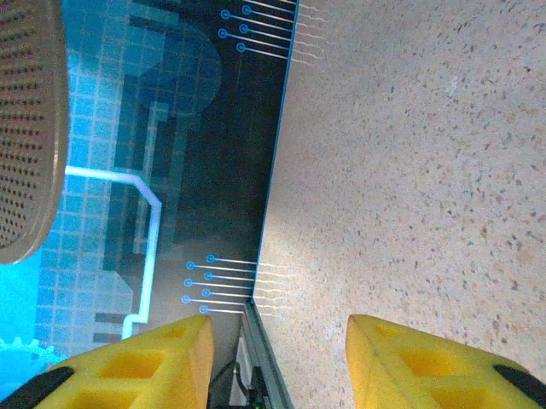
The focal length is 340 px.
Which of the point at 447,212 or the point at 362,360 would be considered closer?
the point at 362,360

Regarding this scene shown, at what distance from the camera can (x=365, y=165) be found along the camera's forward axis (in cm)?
25.7

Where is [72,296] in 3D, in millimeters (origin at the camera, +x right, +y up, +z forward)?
(-393, -174, 646)

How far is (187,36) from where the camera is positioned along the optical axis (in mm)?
639

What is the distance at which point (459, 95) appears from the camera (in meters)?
0.17

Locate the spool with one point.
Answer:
[25, 128]

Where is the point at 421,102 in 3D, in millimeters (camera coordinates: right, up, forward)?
(87, 62, 196)

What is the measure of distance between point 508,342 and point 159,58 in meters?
0.68

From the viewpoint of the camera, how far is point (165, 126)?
64.7 centimetres

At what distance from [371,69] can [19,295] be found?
2.373 ft

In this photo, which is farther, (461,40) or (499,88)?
(461,40)

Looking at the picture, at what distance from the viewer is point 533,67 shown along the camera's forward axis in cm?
12.9

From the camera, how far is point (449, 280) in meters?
0.16

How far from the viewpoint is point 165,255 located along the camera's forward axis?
0.67m

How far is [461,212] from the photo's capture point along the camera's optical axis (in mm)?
154

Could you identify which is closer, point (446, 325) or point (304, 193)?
point (446, 325)

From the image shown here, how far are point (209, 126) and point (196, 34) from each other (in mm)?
177

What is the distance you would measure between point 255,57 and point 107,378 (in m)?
0.69
